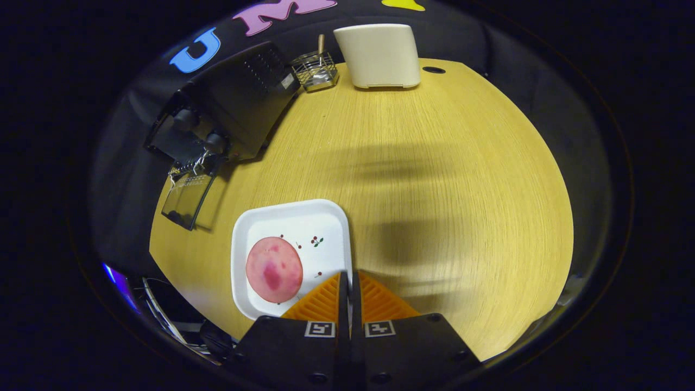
viewer distance to the black toaster oven at (239, 103)	17.3 cm
viewer distance to the surface at (480, 172)	15.4 cm
viewer distance to the surface at (431, 191)	16.4 cm
